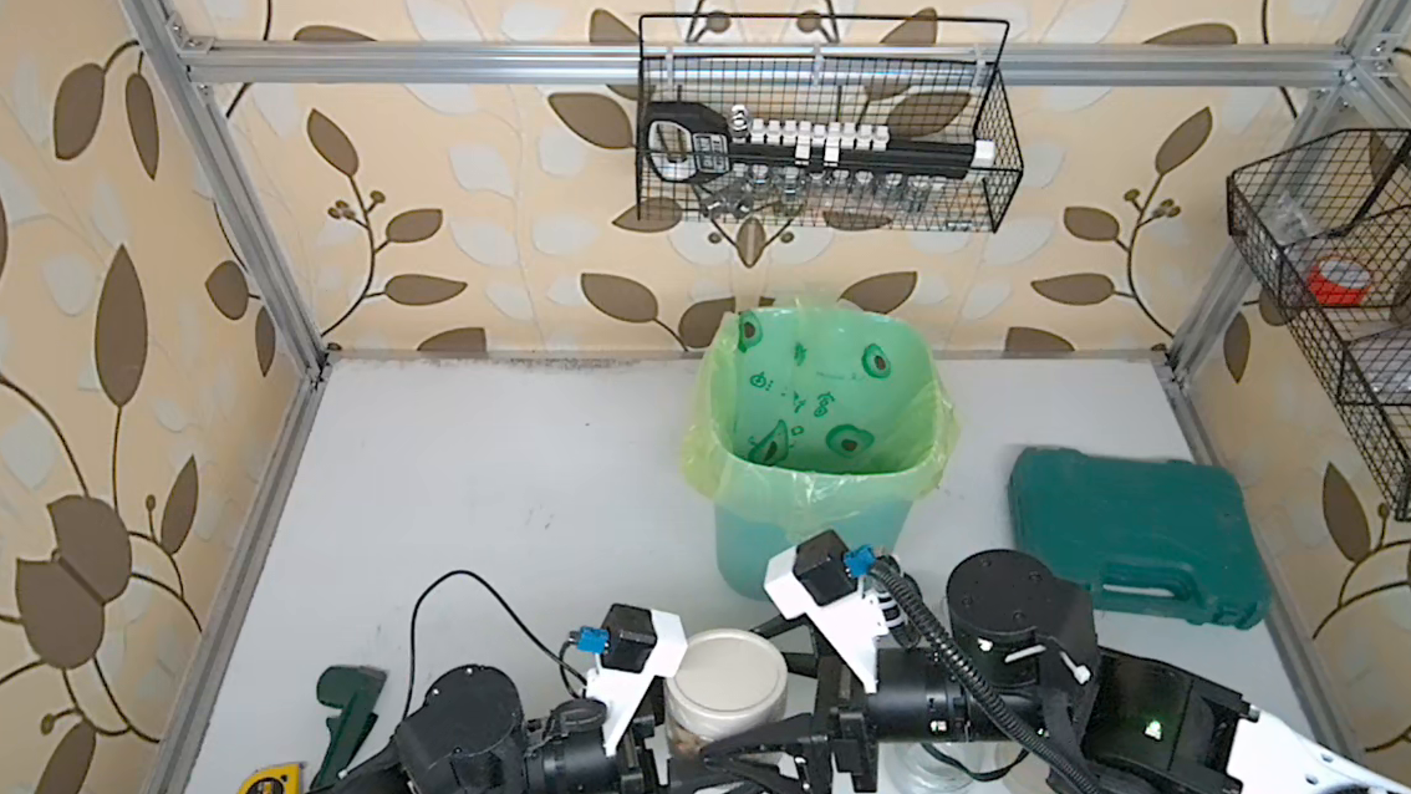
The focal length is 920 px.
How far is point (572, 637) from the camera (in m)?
0.544
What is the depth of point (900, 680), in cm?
54.0
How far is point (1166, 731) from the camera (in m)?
0.479
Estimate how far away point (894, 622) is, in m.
0.537
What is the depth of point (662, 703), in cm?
65.3
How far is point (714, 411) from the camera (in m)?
0.827
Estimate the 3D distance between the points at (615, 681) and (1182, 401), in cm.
99.2
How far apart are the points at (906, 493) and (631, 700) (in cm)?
33.6
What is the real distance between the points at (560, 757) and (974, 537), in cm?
63.2
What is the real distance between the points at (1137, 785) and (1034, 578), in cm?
11.6
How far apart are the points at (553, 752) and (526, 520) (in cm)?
51.0
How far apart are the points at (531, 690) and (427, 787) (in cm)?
9.4
